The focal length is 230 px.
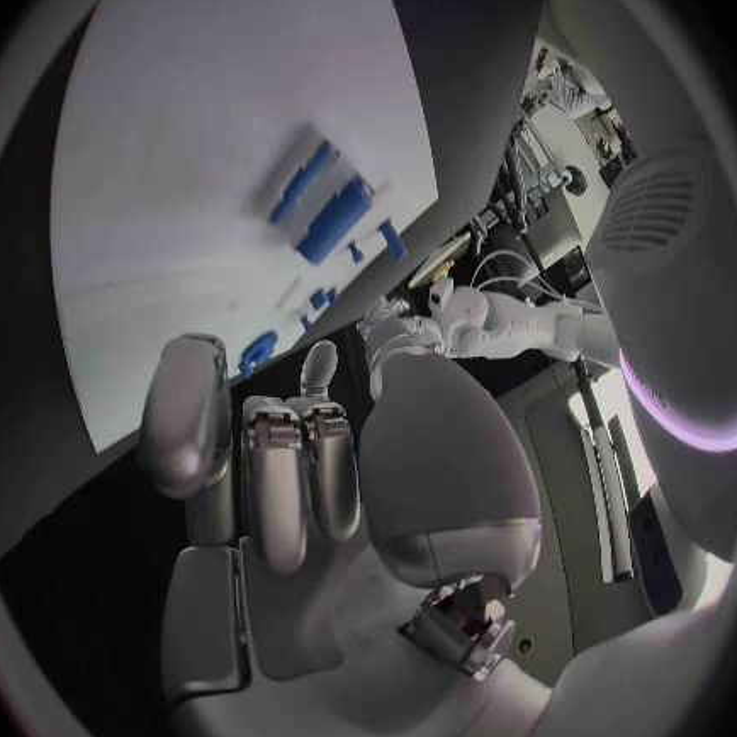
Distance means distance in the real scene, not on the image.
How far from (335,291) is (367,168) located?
0.607 ft

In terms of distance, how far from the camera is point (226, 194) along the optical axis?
96 mm

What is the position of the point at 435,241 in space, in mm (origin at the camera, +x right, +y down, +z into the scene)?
(192, -287, 599)

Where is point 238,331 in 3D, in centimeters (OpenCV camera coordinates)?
(-14.9, -3.5, 23.6)

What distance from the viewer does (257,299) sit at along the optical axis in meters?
0.214

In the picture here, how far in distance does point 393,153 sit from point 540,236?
1.518 meters

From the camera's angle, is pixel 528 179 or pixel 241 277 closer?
pixel 241 277

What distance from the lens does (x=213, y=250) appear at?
0.394 feet

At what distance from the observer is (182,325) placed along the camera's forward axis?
143mm

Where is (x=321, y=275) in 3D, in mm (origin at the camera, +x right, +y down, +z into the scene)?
(-58, -94, 277)

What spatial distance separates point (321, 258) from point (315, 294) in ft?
0.438

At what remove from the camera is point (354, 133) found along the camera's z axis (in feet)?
0.392

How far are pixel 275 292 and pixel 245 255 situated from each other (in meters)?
0.084

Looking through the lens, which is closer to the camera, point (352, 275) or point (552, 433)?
point (352, 275)

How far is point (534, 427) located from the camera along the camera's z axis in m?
2.092

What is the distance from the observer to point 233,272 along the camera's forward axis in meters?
0.153

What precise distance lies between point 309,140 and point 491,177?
0.468 m

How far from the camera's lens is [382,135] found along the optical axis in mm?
135

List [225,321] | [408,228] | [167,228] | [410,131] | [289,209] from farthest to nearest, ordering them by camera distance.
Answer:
[408,228] > [225,321] > [410,131] > [289,209] > [167,228]

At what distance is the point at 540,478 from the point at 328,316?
6.872 feet

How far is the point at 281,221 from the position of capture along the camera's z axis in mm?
127

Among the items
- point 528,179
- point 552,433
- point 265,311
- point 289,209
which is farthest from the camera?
point 552,433

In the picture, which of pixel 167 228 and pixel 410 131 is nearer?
pixel 167 228
